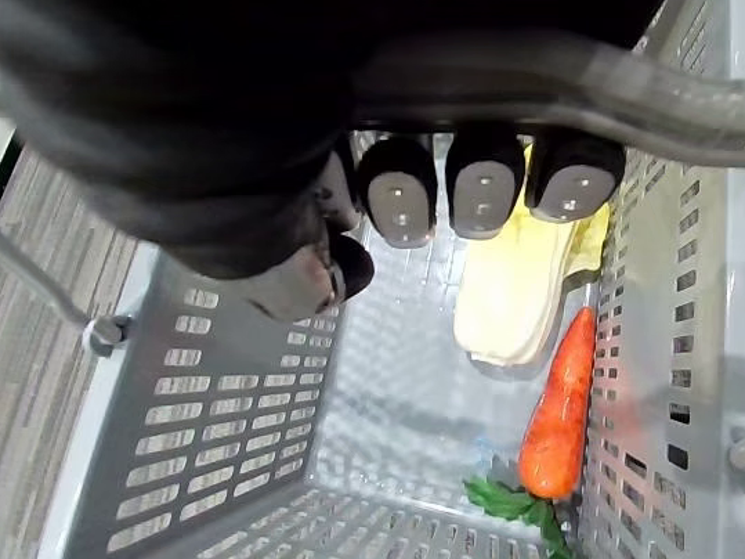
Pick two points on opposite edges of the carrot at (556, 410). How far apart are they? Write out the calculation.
Actual size ≈ 13.0 cm
Edges: (545, 497), (568, 327)
Apparent size = √((568 - 545)² + (497 - 327)²) = 172 px
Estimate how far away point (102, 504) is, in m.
0.176
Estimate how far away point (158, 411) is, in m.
0.207
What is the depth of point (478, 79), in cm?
6.2
